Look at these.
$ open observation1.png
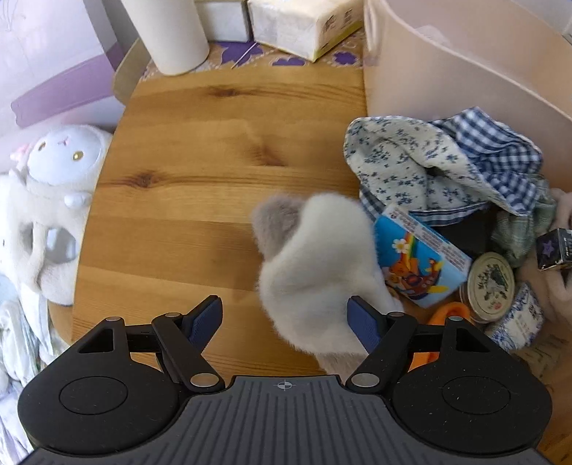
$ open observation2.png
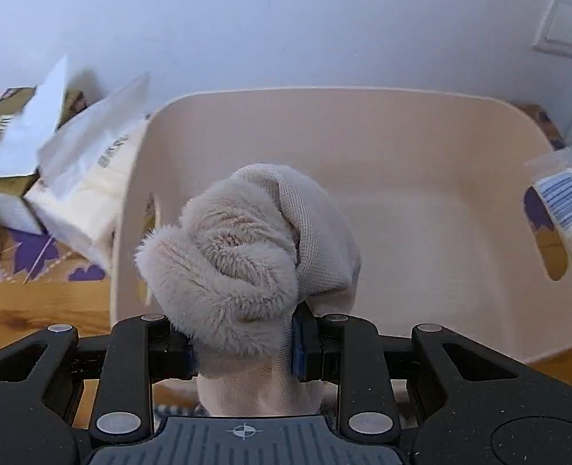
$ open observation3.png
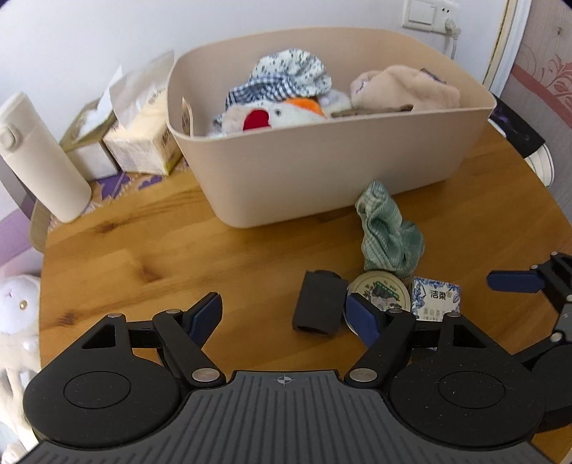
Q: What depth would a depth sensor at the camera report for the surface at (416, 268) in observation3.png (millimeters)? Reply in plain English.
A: It's 185 mm away.
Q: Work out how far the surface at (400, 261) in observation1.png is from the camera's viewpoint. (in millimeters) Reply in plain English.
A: That's 138 mm.
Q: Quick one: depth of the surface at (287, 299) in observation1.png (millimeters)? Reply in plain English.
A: 128 mm.
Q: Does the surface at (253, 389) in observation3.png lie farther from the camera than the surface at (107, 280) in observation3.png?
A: No
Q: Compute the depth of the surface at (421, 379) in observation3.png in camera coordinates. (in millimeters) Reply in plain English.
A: Roughly 46 mm from the viewpoint.
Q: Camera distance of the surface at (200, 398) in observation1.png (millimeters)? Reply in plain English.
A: Maybe 45 mm.
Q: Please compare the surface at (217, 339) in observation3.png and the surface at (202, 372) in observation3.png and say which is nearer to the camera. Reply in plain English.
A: I'd say the surface at (202, 372) in observation3.png.
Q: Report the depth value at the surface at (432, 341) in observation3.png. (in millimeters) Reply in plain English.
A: About 74 mm from the camera.
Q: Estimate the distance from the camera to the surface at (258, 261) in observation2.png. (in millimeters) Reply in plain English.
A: Around 95 mm.
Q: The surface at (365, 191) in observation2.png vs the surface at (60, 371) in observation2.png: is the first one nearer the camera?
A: No
